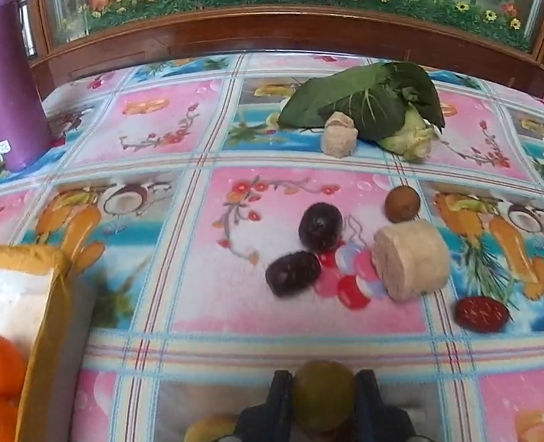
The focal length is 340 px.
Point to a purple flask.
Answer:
(1, 70)

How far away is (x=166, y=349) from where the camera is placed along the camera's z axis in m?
0.140

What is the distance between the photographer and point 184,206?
8.23 inches

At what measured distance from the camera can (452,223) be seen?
194mm

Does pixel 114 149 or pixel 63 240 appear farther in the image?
pixel 114 149

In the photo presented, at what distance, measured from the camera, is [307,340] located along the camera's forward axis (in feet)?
0.462

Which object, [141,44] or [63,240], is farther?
[141,44]

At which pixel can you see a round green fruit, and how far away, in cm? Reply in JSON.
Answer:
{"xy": [323, 394], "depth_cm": 9.7}

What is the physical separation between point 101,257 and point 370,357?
15.9cm

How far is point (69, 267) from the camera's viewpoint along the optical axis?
134 millimetres

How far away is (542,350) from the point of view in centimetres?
12.6

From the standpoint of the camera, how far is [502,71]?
0.919 metres

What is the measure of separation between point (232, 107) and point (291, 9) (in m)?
0.813

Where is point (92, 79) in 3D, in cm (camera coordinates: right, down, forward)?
(-25.0, -20.7, 39.1)

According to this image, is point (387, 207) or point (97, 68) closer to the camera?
point (387, 207)

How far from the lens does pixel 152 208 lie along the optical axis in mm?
210

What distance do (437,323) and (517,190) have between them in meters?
0.166

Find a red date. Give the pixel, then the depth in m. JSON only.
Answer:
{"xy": [482, 314], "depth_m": 0.131}

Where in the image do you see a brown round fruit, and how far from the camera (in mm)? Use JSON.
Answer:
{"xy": [402, 203], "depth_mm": 180}

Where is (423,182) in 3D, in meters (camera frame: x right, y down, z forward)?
(0.107, -0.031, 0.224)

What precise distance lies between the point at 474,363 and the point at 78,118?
0.425 meters

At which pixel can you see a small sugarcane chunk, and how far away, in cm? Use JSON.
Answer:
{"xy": [339, 134], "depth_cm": 23.4}

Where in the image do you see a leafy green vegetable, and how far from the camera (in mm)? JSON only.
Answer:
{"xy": [372, 103], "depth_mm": 233}
